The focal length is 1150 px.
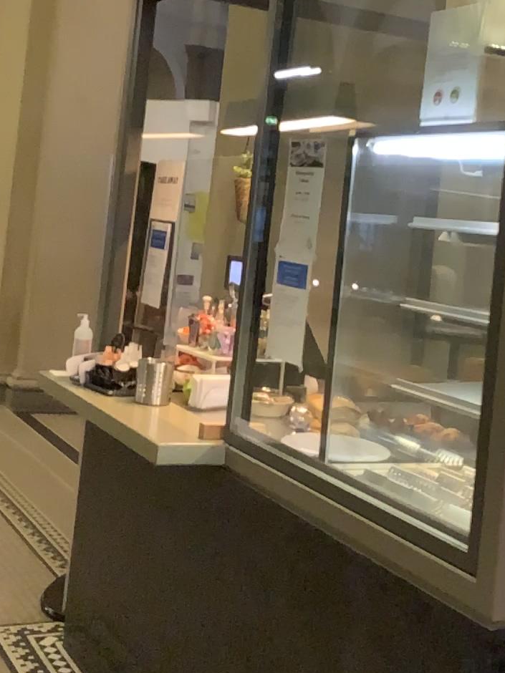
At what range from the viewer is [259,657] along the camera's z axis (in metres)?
2.98

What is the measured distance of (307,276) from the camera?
3.01m

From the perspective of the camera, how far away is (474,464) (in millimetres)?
2251

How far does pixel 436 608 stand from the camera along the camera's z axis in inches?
89.5

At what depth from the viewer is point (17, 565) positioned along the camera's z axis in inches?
201

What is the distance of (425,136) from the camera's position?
2.62m

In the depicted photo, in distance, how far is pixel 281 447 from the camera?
10.7ft

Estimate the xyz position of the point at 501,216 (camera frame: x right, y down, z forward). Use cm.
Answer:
(47, -22, 215)

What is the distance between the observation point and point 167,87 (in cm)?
423

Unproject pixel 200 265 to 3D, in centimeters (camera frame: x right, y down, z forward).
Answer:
(-19, -26, 417)

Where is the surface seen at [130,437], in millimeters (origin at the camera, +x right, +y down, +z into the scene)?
(-359, 293, 3458)

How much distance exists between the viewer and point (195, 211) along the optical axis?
421 cm
